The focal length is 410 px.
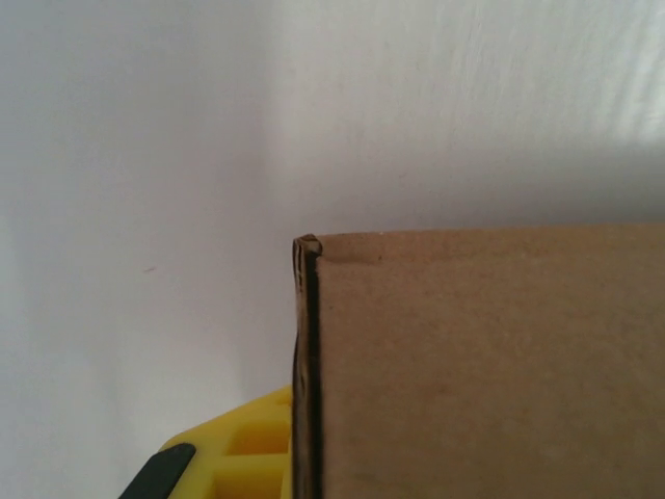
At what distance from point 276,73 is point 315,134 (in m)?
0.017

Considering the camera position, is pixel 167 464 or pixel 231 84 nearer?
pixel 167 464

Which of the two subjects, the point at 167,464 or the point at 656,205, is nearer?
the point at 167,464

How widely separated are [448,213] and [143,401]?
129 mm

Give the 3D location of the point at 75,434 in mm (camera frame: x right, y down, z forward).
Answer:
(-105, 77, 167)

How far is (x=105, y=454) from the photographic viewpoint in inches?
6.69

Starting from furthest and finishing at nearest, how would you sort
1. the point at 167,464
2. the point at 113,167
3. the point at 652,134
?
1. the point at 113,167
2. the point at 652,134
3. the point at 167,464

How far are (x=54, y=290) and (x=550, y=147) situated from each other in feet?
0.506

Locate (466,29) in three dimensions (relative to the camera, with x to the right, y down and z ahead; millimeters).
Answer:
(29, -46, 85)

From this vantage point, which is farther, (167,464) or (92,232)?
(92,232)

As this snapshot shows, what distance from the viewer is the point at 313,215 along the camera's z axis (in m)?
0.109

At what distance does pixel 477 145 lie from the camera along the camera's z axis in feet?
0.309

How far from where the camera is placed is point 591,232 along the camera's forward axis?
0.085m

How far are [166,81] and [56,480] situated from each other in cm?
18.9

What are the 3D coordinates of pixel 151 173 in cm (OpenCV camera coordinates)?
(-4.9, -2.1, 11.2)

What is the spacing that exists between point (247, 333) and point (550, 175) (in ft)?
0.312

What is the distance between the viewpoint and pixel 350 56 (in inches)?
3.60

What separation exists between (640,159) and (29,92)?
15.2 cm

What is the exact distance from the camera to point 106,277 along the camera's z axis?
0.426 feet

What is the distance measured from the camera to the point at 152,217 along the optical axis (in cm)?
11.8

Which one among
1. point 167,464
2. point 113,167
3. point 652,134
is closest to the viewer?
point 167,464

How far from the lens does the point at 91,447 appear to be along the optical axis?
6.67 inches

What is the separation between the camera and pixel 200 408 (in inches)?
5.80
